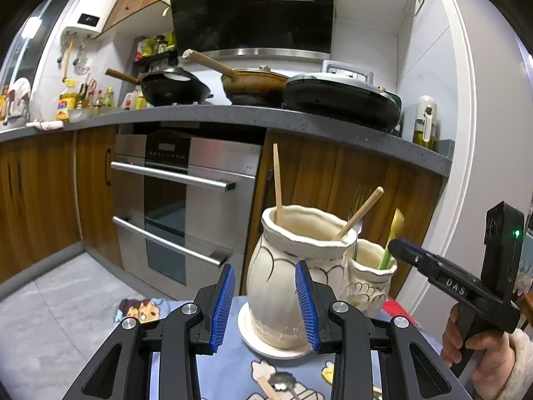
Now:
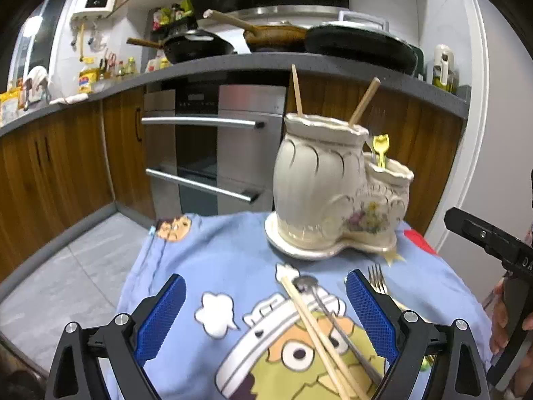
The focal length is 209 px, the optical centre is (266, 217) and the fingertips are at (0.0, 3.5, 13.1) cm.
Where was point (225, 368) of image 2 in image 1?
out of view
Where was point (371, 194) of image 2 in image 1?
[353, 295]
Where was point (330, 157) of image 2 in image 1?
[312, 273]
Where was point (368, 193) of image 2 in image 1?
[349, 295]
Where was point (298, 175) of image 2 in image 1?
[276, 290]
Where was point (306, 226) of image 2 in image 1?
[283, 330]
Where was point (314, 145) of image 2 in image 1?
[295, 261]
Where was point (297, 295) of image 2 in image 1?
[275, 396]
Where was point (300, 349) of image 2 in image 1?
out of view
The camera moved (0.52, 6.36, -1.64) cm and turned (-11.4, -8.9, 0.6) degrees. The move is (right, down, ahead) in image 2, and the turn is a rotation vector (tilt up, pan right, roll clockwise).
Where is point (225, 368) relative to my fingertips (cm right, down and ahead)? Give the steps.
In image 1: out of view, so can't triangulate
Estimated depth ~ 12.4 cm
Right of the camera ~ -3.1 cm
Down from the camera ~ 11.3 cm
From the fingertips = (right, down, depth) - fingertips = (-3.1, 11.3, 12.4) - (0.0, 3.5, 13.1) = (-3.1, 7.8, -0.7) cm
Between the fingers? no
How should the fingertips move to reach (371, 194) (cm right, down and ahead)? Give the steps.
In image 1: (353, 295)
Lens distortion: too large to triangulate
Estimated depth ~ 19.8 cm
Right of the camera ~ 11.0 cm
Down from the camera ~ -2.4 cm
From the fingertips = (right, down, depth) - fingertips = (11.0, -2.4, 19.8) - (0.0, 3.5, 13.1) = (11.0, -5.9, 6.7) cm
Between the fingers? no
